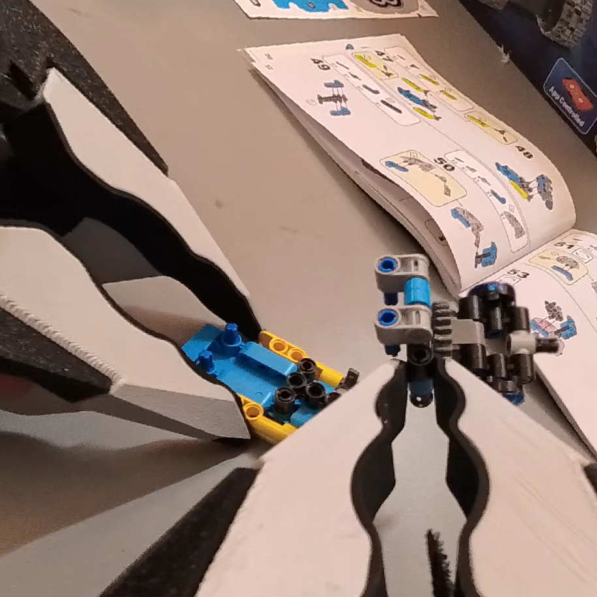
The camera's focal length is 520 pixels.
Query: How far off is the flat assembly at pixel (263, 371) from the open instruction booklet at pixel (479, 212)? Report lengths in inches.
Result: 6.0 inches.
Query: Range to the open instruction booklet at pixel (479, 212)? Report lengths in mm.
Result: 285 millimeters.
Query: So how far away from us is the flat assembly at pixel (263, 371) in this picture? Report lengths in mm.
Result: 216 millimeters.
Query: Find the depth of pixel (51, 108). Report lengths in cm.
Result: 16.7 centimeters.
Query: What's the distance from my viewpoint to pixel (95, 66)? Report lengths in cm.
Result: 30.9 centimeters.
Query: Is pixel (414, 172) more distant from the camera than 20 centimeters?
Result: Yes.
